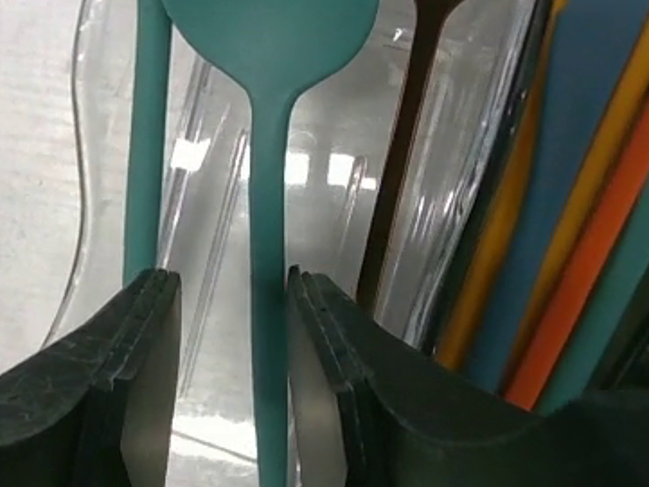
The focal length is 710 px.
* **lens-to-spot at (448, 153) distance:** 0.186 metres
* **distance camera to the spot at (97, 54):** 0.194 metres
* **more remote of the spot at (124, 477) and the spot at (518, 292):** The spot at (518, 292)
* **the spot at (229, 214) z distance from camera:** 0.196 metres
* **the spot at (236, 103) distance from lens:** 0.192 metres
